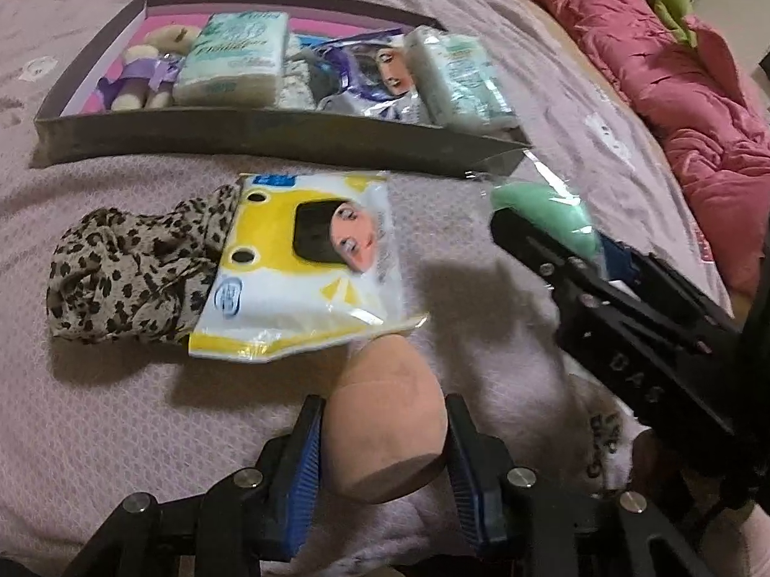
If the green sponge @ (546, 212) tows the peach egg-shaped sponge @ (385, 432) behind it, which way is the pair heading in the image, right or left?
Right.

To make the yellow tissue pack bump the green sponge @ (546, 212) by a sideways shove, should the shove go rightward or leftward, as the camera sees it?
Rightward.

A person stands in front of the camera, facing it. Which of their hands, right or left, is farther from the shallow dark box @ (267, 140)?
Left.

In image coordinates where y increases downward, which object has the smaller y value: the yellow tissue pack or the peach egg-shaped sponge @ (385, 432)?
The yellow tissue pack.

